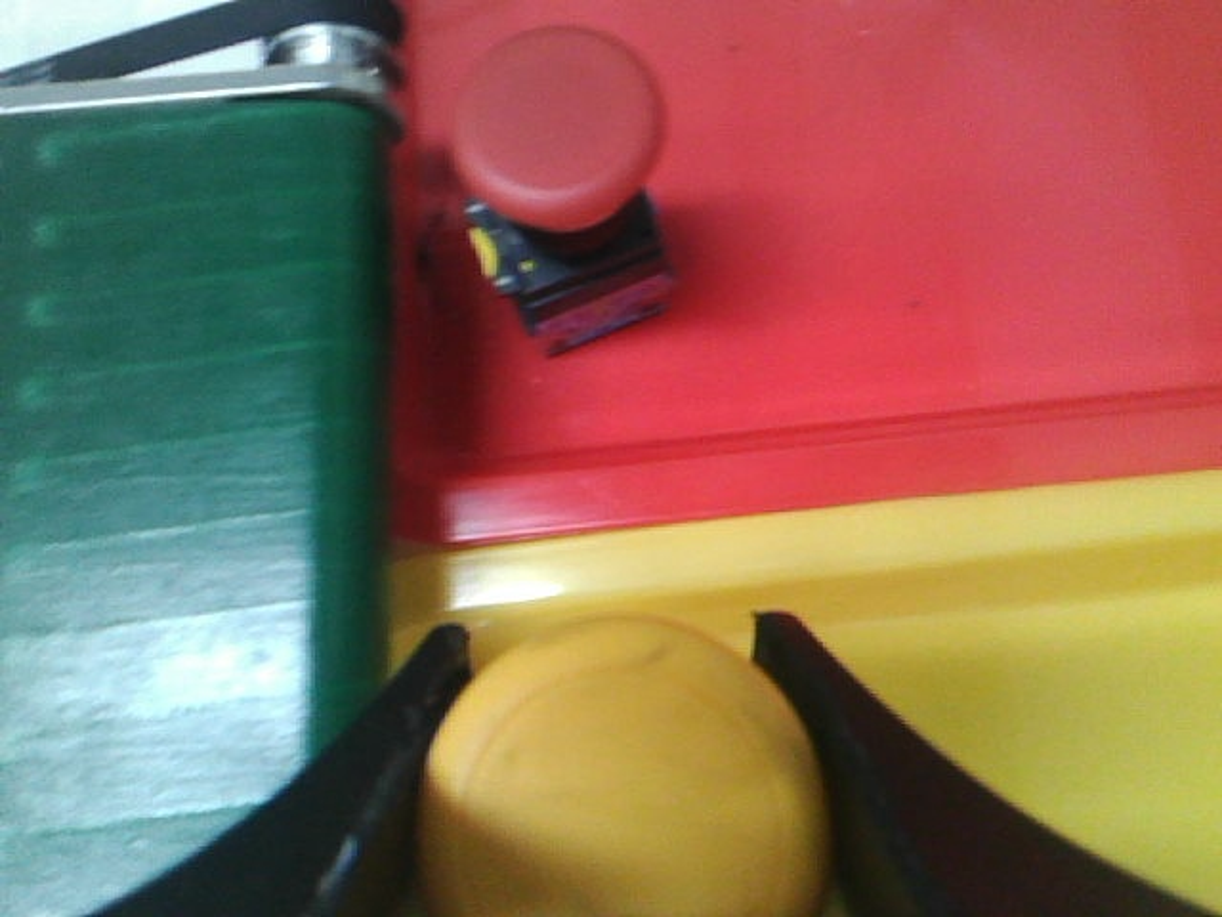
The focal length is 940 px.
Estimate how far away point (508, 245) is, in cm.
20.3
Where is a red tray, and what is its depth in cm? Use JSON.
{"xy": [944, 211], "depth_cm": 24.6}
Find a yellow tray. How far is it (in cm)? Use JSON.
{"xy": [1037, 625], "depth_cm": 21.8}
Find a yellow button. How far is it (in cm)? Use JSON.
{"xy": [621, 768], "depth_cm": 8.5}
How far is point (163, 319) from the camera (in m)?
0.167
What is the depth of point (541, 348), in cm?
23.7
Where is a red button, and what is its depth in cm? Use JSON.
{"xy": [558, 132], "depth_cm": 16.7}
